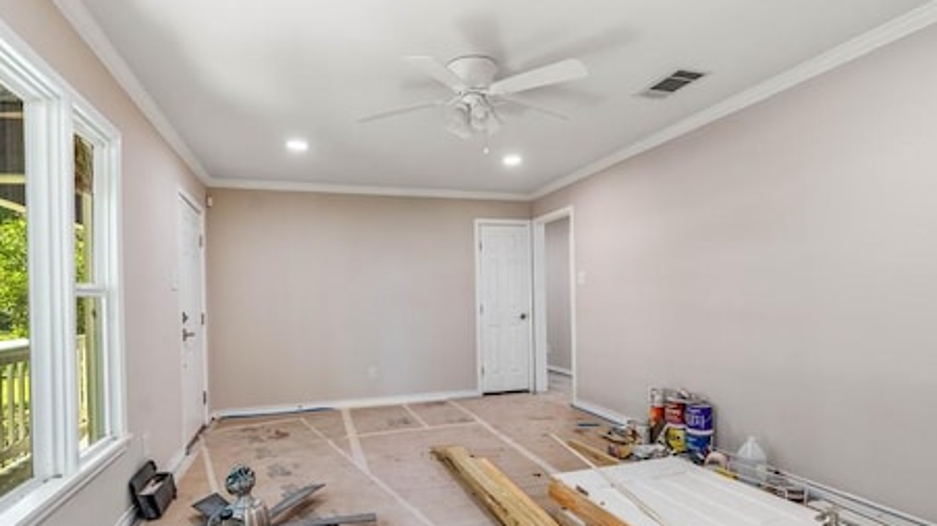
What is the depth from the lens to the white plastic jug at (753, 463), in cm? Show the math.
Edges: (751, 435), (751, 484)
True span across the view: about 31.1 cm
Apparent span = 484 - 435 = 49 px
Focal length: about 490 px
Depth = focal length * true span / apparent span = 490 * 31.1 / 49 = 311.0 cm
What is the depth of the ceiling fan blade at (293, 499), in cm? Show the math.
Edges: (275, 519), (321, 483)
True span across the view: about 33.2 cm
Apparent span = sqrt((321 - 275)^2 + (519 - 483)^2) = 58 px
Depth = focal length * true span / apparent span = 490 * 33.2 / 58 = 280.5 cm
